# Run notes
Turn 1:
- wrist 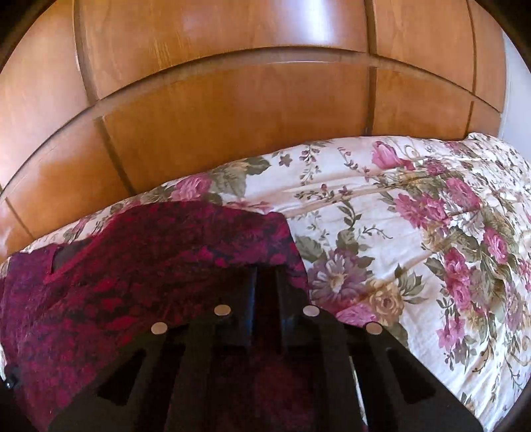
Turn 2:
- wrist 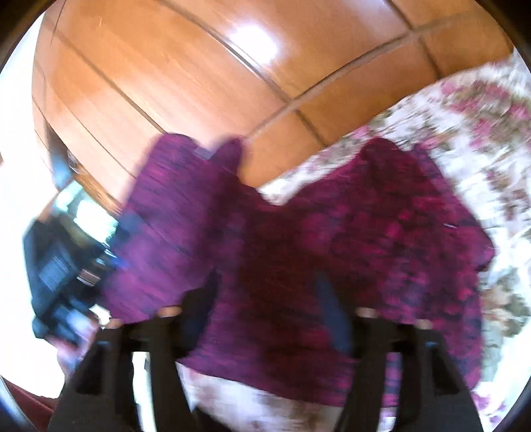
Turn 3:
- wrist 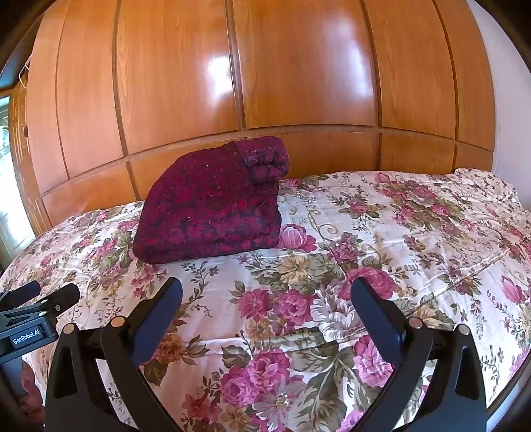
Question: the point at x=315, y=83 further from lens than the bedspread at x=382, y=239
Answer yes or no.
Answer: yes

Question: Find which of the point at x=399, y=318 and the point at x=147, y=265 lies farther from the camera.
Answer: the point at x=147, y=265

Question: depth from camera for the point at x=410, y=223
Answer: 287 mm

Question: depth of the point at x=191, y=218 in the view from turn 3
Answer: 221 mm

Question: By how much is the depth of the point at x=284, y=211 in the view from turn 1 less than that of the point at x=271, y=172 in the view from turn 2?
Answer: 446 mm

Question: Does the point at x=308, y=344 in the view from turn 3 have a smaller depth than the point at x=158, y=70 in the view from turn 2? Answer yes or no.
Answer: yes

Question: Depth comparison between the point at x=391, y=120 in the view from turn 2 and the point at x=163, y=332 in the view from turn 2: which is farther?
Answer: the point at x=391, y=120 in the view from turn 2

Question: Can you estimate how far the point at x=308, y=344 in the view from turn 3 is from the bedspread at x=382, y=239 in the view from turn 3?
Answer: 195 mm

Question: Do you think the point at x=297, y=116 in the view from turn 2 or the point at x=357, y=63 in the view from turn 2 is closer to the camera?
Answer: the point at x=357, y=63 in the view from turn 2

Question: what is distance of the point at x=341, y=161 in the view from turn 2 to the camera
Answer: 353 mm

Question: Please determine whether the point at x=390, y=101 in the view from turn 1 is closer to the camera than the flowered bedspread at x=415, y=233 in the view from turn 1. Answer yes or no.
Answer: no

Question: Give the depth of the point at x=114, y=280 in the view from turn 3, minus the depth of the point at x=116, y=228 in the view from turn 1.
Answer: 93 mm

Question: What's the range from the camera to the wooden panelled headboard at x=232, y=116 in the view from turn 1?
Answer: 232 mm

